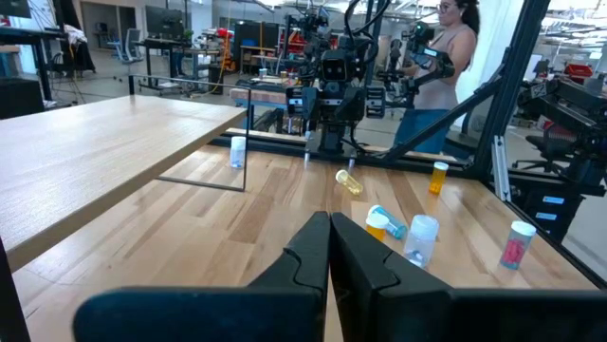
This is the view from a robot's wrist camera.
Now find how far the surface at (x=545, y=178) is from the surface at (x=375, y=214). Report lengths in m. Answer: 0.551
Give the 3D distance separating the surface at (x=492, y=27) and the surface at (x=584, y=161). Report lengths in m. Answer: 2.623
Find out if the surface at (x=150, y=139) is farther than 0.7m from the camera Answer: nope
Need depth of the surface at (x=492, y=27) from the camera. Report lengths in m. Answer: 2.748
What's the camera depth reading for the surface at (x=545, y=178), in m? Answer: 0.733
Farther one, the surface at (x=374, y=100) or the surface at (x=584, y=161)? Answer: surface at (x=584, y=161)
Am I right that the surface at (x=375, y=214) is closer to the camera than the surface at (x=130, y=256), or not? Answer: nope
